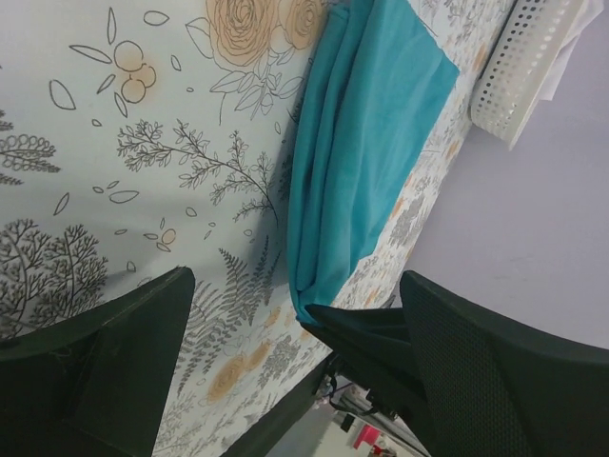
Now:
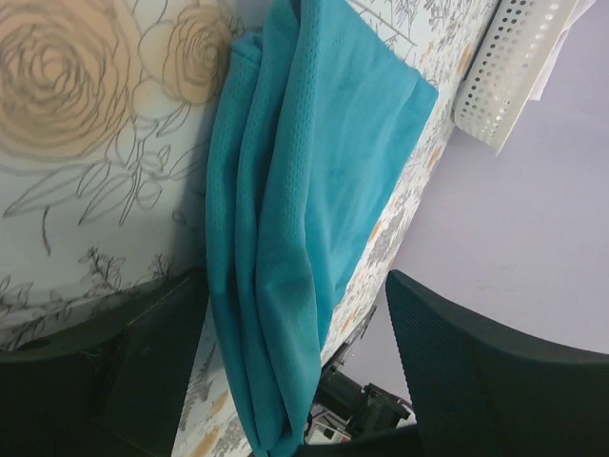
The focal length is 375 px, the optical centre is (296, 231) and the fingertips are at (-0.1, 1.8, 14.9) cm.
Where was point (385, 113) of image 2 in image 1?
[418, 76]
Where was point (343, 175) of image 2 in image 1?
[387, 118]
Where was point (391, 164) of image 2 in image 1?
[419, 127]
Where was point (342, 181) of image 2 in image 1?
[386, 123]
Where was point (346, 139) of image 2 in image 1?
[392, 86]
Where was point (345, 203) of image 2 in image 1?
[387, 145]
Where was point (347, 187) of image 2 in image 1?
[389, 130]
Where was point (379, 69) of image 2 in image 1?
[416, 38]
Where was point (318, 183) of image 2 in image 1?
[372, 116]
